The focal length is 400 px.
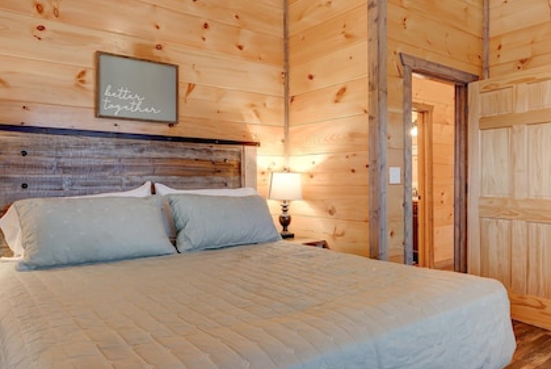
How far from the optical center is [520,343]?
8.79 ft

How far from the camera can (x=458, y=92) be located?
350 centimetres

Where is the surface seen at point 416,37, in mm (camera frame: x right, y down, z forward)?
(1045, -1095, 3034)

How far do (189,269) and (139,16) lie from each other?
75.2 inches

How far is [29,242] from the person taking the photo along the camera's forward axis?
6.12ft

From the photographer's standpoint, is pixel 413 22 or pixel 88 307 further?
pixel 413 22

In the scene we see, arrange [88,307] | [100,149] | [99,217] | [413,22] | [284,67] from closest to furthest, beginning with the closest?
[88,307] → [99,217] → [100,149] → [413,22] → [284,67]

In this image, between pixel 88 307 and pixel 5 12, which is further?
pixel 5 12

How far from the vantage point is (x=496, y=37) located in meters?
3.55

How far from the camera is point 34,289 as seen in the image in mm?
1494

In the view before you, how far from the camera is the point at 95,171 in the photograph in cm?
252

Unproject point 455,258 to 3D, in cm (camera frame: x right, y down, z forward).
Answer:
(157, 64, 359)

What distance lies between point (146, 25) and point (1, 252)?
174 centimetres

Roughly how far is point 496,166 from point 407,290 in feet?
7.24

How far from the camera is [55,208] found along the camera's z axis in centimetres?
199

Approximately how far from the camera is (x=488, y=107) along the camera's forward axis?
327 centimetres

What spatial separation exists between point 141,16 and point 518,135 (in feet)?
9.52

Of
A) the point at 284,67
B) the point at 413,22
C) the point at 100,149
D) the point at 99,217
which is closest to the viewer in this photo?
the point at 99,217

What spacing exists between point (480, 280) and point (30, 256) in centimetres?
199

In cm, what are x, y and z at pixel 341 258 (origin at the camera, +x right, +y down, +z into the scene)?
(35, 39, 214)

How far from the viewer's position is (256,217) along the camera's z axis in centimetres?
259

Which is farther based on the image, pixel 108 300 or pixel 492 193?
pixel 492 193

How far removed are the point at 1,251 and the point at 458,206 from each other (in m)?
3.39
